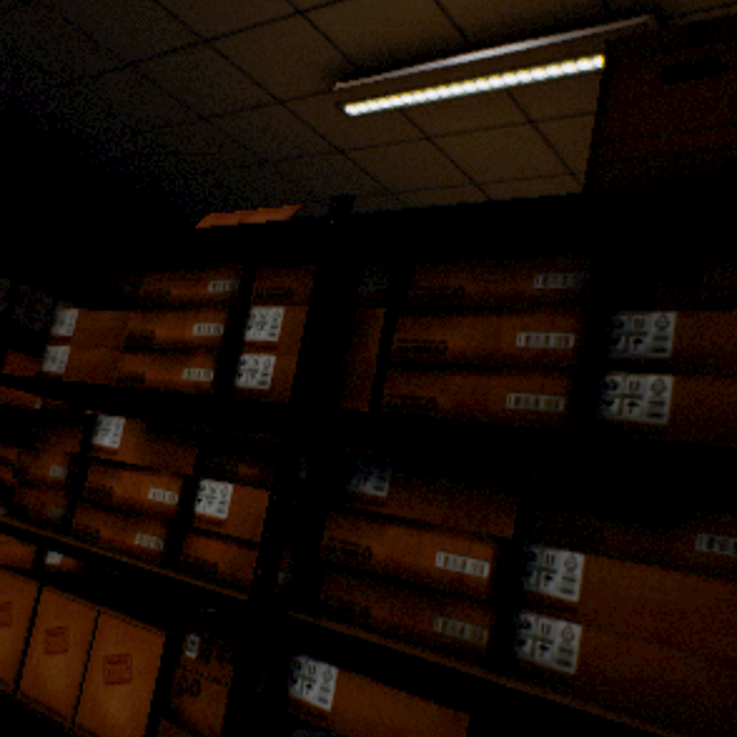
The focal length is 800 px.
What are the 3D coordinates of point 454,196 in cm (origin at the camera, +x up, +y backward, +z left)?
(92, -444, -44)

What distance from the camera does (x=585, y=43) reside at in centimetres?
284

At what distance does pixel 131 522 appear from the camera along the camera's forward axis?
1.96 meters

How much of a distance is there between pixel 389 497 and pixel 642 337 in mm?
554

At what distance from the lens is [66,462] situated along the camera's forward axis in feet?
7.17

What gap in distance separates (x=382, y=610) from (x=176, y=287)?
1.00 metres

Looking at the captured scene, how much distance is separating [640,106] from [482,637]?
0.97m

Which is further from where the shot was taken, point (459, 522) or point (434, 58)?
point (434, 58)

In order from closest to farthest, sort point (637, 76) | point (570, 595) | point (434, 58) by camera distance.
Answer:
point (570, 595) < point (637, 76) < point (434, 58)

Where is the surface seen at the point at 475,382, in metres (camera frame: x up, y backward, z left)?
(-0.03, -1.54, -0.19)

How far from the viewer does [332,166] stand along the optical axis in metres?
4.31

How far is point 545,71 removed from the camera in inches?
117

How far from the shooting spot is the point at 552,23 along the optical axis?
290cm

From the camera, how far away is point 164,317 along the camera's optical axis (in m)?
2.05

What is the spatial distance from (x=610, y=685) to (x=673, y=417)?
44cm

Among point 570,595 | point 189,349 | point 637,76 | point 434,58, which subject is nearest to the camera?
point 570,595

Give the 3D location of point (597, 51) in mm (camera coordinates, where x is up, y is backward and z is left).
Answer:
(1051, -2827, -744)

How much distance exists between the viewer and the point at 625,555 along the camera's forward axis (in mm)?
1360

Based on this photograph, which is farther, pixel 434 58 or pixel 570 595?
pixel 434 58

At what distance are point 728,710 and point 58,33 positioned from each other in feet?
11.4

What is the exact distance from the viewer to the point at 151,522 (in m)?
1.92

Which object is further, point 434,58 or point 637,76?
point 434,58

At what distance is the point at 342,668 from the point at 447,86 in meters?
2.36
